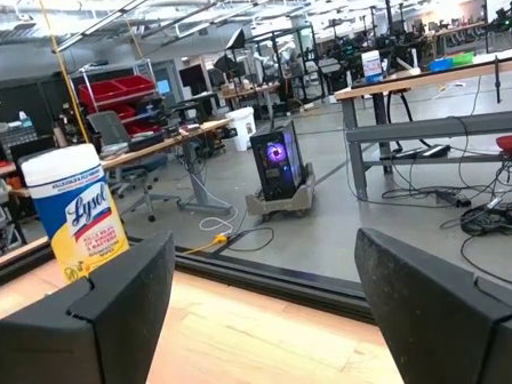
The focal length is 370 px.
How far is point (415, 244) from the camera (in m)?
1.94
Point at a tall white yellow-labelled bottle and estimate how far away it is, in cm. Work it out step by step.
Position in the image: (64, 176)
Edge pixels: (42, 222), (110, 196)
Apparent span = √((110 − 42)² + (222 − 196)²) = 73 px
Actual span ≈ 9.8 cm
Depth = focal length × actual span / apparent span = 370 × 9.8 / 73 = 49.7 cm
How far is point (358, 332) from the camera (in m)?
0.34
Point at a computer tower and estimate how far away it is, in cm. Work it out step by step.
Position in the image: (276, 148)
Edge pixels: (272, 131), (286, 198)
Apparent span = √((286 − 272)² + (198 − 131)²) = 68 px
Actual span ≈ 48.0 cm
Depth = focal length × actual span / apparent span = 370 × 48.0 / 68 = 261.2 cm
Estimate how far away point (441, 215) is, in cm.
215.1
